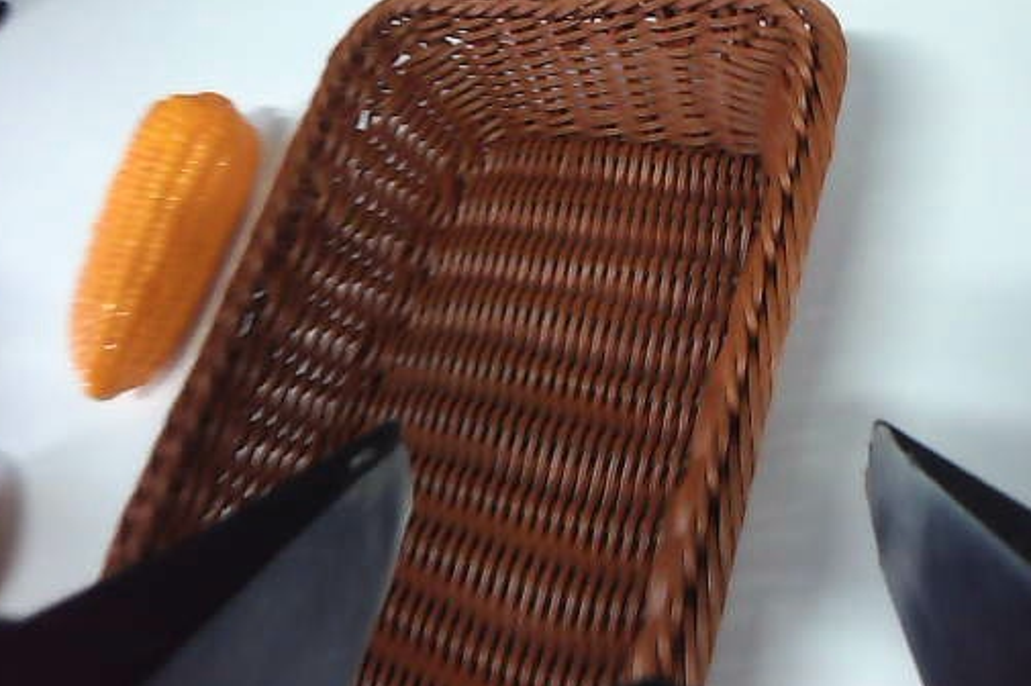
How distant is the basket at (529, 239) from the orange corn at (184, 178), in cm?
15.4 cm.
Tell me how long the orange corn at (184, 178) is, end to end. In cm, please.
13.9 cm.
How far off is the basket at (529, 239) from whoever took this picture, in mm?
363 mm.
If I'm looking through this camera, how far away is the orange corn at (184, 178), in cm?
39.1 cm.
